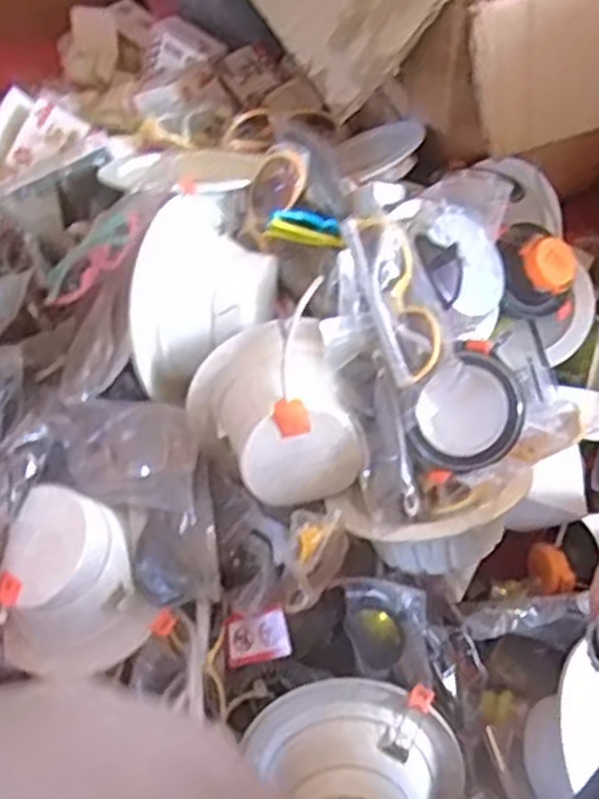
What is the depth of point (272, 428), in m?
0.638
